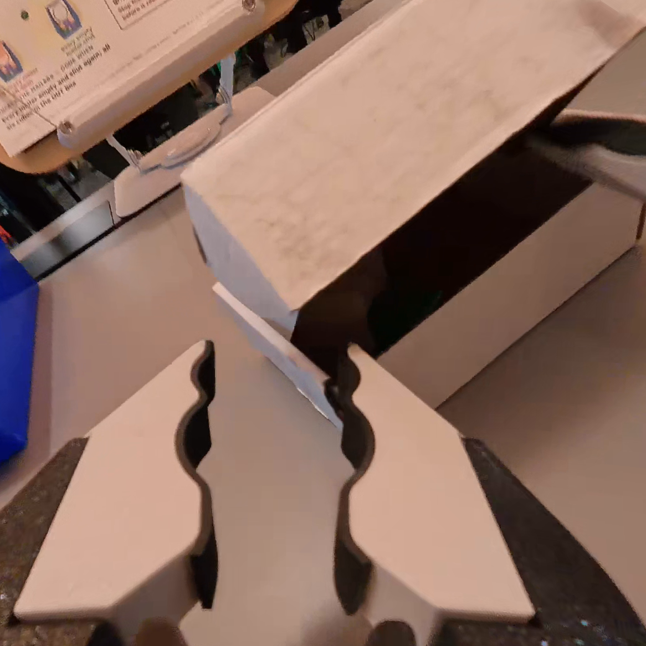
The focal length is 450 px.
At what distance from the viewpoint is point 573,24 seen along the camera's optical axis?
5.59 inches

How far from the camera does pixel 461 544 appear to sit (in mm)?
70

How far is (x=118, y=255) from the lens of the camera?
1.483ft

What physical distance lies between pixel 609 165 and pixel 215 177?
0.110m

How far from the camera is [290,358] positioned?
16.9cm

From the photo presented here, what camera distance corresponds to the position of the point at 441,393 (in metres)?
0.187

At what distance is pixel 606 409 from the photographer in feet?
0.554

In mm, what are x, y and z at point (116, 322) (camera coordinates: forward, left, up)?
(356, 172, -3)

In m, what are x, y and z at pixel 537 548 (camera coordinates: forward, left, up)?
(0.071, -0.034, -0.037)

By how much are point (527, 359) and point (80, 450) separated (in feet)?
0.574

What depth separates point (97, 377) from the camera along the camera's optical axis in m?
0.311

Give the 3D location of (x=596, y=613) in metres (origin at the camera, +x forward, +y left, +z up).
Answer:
(0.061, -0.038, -0.042)

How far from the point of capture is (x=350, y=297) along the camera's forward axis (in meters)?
0.210

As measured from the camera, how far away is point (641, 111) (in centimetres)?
28.7
